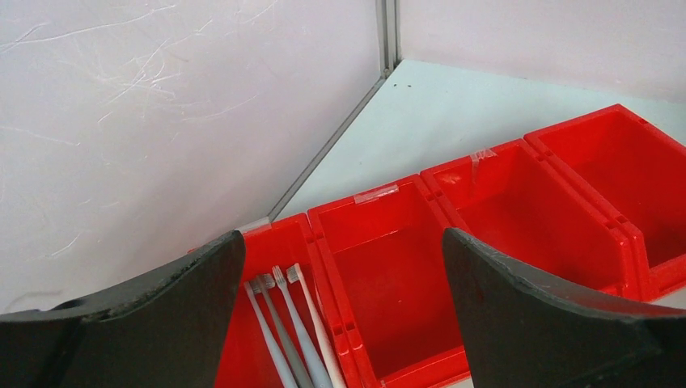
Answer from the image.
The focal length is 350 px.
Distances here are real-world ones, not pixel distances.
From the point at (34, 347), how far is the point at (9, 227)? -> I get 0.283 meters.
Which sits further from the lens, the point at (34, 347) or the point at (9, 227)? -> The point at (9, 227) is the more distant one.
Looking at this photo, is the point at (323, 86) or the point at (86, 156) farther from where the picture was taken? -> My answer is the point at (323, 86).
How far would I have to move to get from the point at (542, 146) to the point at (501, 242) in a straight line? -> About 0.108 meters.
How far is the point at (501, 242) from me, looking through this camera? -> 0.377 meters from the camera.
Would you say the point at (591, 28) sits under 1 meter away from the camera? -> yes
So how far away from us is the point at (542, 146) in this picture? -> About 0.351 meters.
